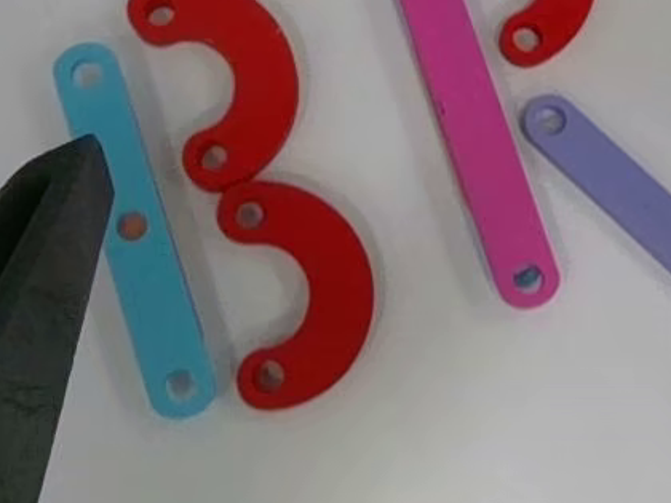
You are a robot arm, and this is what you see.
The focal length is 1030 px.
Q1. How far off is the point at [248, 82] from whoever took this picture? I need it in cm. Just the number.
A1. 33.2

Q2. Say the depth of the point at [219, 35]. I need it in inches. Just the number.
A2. 13.1

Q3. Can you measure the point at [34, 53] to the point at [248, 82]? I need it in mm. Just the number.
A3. 72

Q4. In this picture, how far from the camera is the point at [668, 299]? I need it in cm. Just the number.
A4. 32.6

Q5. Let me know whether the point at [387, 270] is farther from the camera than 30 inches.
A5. no

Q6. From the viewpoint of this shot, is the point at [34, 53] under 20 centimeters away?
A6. no

